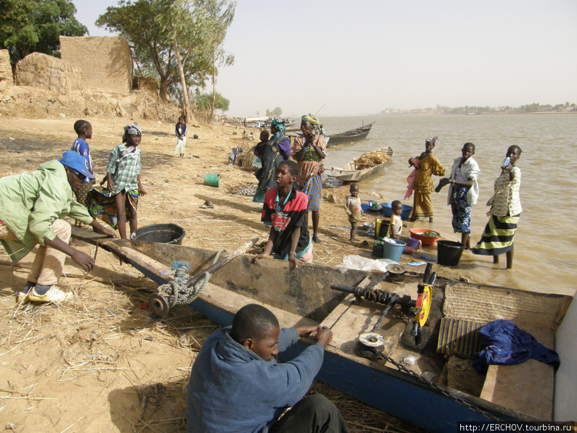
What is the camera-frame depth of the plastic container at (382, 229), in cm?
630.1
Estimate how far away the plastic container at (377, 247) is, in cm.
578.9
